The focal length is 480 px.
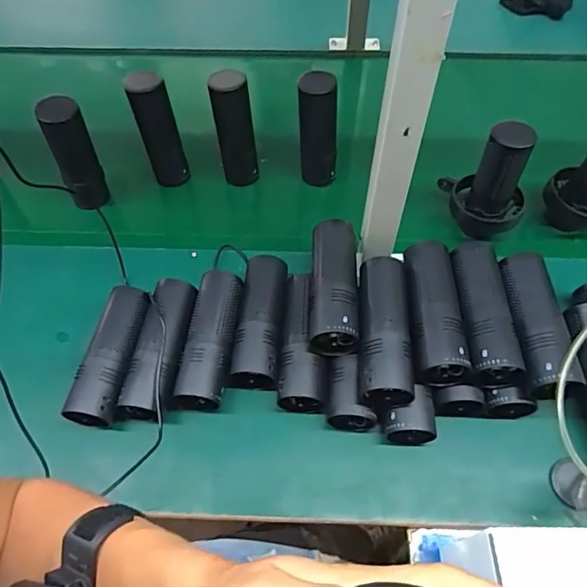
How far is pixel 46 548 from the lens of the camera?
33.0 cm

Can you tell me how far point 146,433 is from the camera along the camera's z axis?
1.813ft

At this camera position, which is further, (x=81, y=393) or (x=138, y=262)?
(x=138, y=262)

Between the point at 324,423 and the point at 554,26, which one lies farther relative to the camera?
the point at 554,26

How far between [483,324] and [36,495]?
0.43 m

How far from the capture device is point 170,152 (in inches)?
28.72

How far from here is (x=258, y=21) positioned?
4.002 feet

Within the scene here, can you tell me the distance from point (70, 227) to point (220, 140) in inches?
10.48

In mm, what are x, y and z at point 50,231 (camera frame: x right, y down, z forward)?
(-366, -93, 725)

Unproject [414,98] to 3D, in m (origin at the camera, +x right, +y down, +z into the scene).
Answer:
(0.108, -0.174, 0.429)

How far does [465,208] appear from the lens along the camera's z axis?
2.248 feet

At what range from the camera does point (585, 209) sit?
2.202 ft

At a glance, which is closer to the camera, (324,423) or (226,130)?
(324,423)

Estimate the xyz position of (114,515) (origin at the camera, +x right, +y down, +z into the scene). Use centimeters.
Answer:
(-11.3, 14.1, 30.4)

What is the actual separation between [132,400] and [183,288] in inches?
5.88

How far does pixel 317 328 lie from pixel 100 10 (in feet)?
3.90

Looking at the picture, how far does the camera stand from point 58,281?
65.8 cm

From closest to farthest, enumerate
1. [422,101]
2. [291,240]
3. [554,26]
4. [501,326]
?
[422,101], [501,326], [291,240], [554,26]

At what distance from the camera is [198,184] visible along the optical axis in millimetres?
772

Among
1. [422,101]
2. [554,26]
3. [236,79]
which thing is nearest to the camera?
[422,101]

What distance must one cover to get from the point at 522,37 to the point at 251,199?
0.70 meters

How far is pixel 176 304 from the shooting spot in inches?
22.92

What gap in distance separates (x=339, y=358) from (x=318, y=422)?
80 mm
